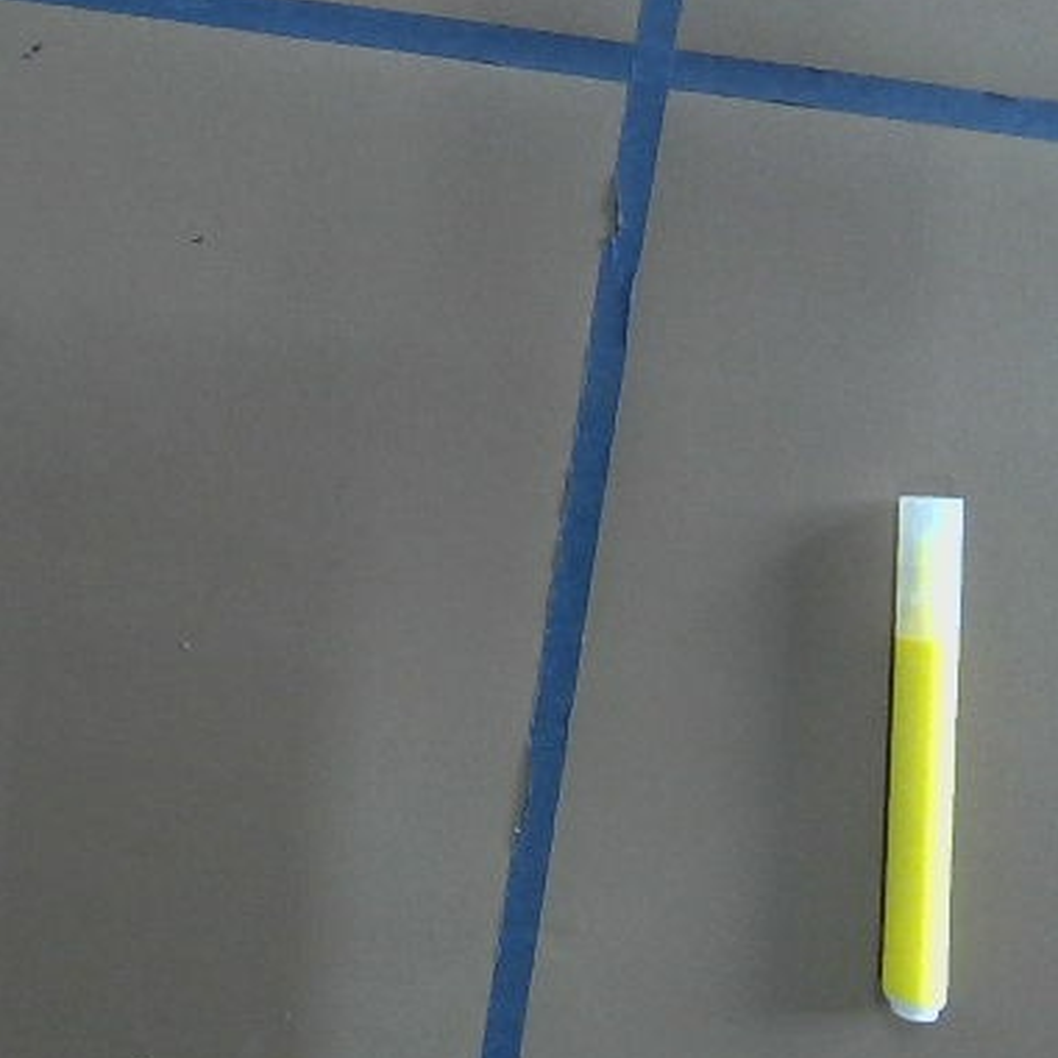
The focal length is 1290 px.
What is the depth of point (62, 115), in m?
0.336
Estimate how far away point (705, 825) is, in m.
0.338
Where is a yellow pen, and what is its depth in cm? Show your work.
Position in the image: (928, 566)
Edge pixels: (913, 1020), (931, 497)
Size in pixels = √((931 - 913)² + (1020 - 497)²) = 523 px
Actual size ≈ 13.5 cm
Distance from the camera = focal length × actual size / size in pixels = 1290 × 13.5 / 523 = 33.3 cm
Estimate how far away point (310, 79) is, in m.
0.334
